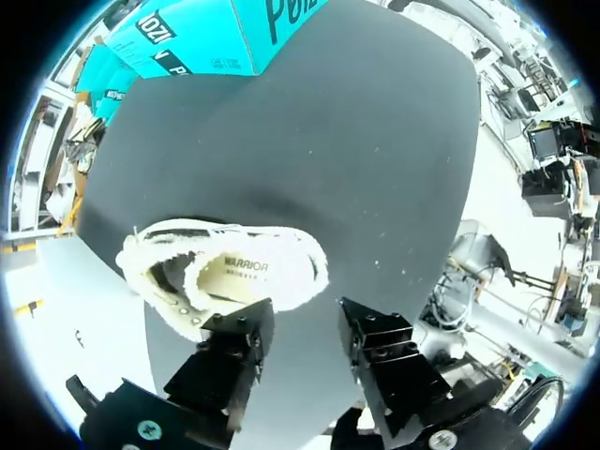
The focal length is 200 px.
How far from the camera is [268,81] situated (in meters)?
0.21

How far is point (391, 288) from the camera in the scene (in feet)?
0.76

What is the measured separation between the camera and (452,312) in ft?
2.40

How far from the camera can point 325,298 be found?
8.95 inches

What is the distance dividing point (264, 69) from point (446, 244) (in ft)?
1.19

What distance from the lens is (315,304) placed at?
227 mm

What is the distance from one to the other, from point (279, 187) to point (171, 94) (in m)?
0.26

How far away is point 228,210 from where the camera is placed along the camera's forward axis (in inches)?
8.63

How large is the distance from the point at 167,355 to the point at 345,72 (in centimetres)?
52.9

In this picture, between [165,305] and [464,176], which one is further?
[464,176]

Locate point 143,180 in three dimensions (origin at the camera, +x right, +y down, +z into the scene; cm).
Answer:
(-24.0, -7.4, 21.3)

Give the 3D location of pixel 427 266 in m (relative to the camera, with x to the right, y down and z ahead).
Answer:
(0.165, 0.049, 0.231)

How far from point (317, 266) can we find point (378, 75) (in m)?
0.29

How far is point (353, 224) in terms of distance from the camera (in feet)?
0.74

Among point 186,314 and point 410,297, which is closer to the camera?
point 186,314

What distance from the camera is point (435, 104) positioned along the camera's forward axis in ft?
0.73

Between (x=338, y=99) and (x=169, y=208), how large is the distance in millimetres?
266

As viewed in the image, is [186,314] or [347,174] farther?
[347,174]

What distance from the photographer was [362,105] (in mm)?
218

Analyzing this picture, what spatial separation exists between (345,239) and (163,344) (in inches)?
13.06

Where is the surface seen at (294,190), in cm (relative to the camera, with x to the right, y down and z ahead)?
(-1.3, -4.5, 22.1)
